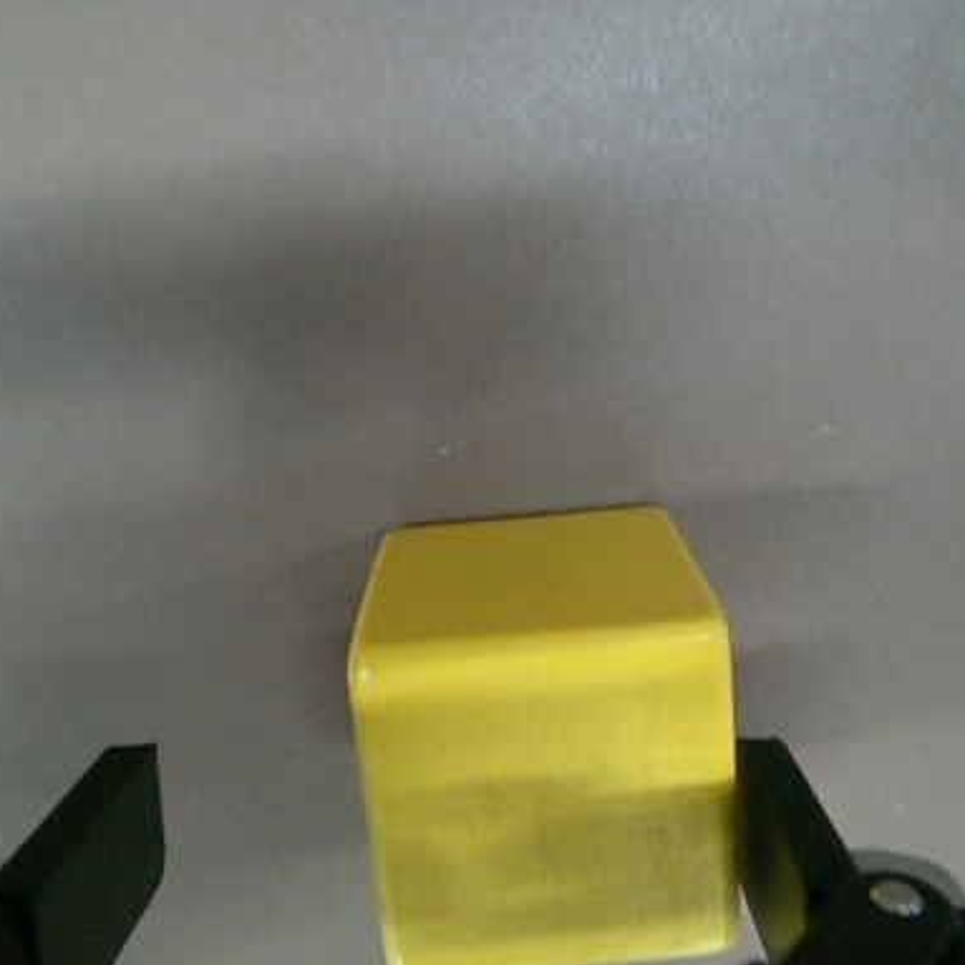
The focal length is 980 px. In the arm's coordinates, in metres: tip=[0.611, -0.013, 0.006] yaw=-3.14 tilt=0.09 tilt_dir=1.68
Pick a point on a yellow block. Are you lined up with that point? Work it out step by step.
Yellow block: at (537, 658)
Spot straight below the gripper: (448, 759)
Error right in the picture ≈ 0.014 m
Error up in the picture ≈ 0.033 m
Picture right, in the arm's axes = (cos(yaw), sin(yaw)) = (cos(-3.14), sin(-3.14)) = (-1.000, -0.002)
Picture up, in the arm's axes = (-sin(yaw), cos(yaw)) = (0.002, -1.000)
Move = error right * picture right + error up * picture up = 0.014 * (-1.000, -0.002) + 0.033 * (0.002, -1.000) = (-0.014, -0.033) m
Target = tip + move = (0.611, -0.013) + (-0.014, -0.033) = (0.597, -0.046) m
Distance to move = sqrt((-0.014)^2 + (-0.033)^2) = 0.036 m
Lined up (within 0.02 m)? 0.036 >= 0.02, so no
